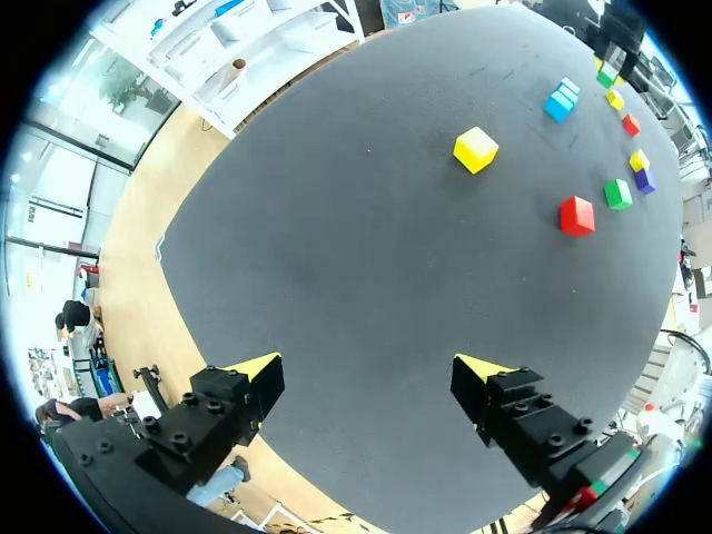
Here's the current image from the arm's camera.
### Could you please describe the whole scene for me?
A black gripper with two open fingers reaches over a dark grey surface with brightly coloured blocks scattered on it. Around it is an indoor room with a light wooden floor, white shelving, glass panels and some people in the background.

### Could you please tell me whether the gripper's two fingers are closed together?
No, they are apart.

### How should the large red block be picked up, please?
Line the fingers up with two opposite sides of the block and close them gently before lifting.

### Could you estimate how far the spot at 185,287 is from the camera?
About 25.4 cm.

